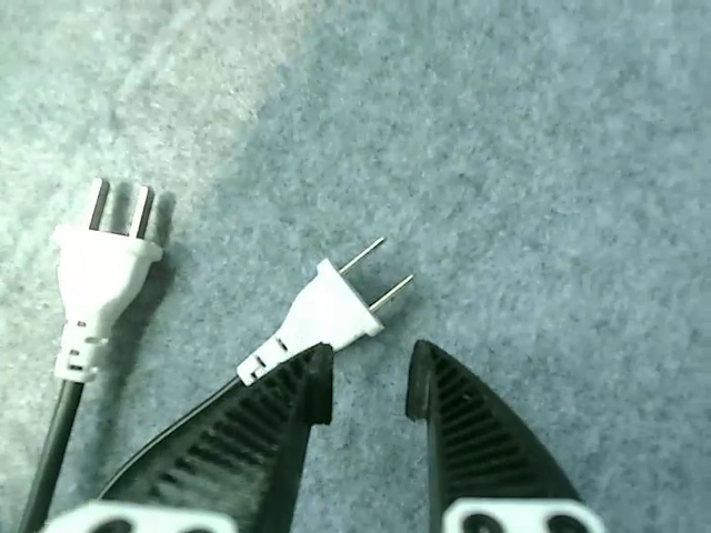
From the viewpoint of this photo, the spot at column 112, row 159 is 15.1 cm away.
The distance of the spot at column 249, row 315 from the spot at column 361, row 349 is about 3.5 cm.
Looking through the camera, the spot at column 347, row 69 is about 15.5 cm away.
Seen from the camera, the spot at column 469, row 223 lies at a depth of 15.1 cm.
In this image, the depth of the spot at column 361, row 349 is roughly 14.9 cm.
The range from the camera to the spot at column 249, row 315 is 14.8 cm.
